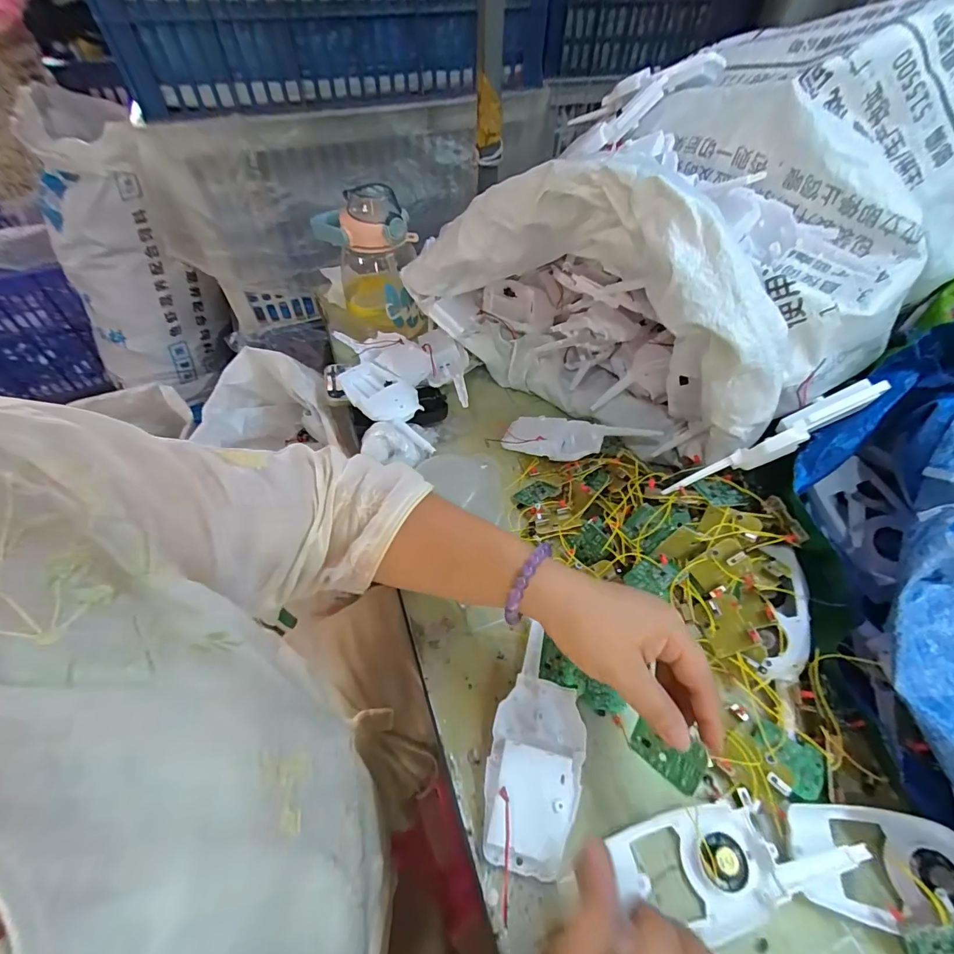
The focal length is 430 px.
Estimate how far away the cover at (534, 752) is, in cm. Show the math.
Endpoints: (537, 623), (497, 867)
Actual size: about 17.7 cm
Size in the image = sqrt((537 - 497)^2 + (867 - 623)^2) = 247 px
Distance from the camera = focal length * actual size / size in the image = 430 * 17.7 / 247 = 30.8 cm
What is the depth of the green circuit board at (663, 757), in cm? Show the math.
Endpoints: (636, 721), (703, 778)
Actual size: about 5.4 cm
Size in the image = sqrt((703 - 636)^2 + (778 - 721)^2) = 88 px
Distance from the camera = focal length * actual size / size in the image = 430 * 5.4 / 88 = 26.4 cm
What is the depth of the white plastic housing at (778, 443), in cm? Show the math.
Endpoints: (672, 492), (868, 379)
Actual size: about 17.8 cm
Size in the image = sqrt((868 - 672)^2 + (492 - 379)^2) = 226 px
Distance from the camera = focal length * actual size / size in the image = 430 * 17.8 / 226 = 33.9 cm
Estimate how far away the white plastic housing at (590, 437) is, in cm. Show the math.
Endpoints: (521, 416), (662, 435)
Actual size: about 15.6 cm
Size in the image = sqrt((662 - 521)^2 + (435 - 416)^2) = 142 px
Distance from the camera = focal length * actual size / size in the image = 430 * 15.6 / 142 = 47.2 cm
